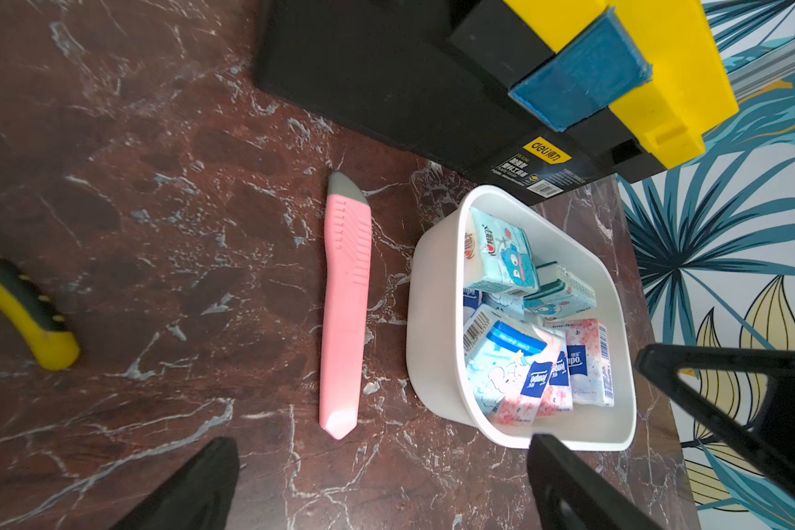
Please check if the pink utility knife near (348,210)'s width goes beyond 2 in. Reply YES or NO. NO
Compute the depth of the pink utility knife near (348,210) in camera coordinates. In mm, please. roughly 209 mm
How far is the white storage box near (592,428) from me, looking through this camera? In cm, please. roughly 27.5 cm
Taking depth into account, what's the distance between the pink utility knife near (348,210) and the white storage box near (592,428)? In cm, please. roughly 27.8 cm
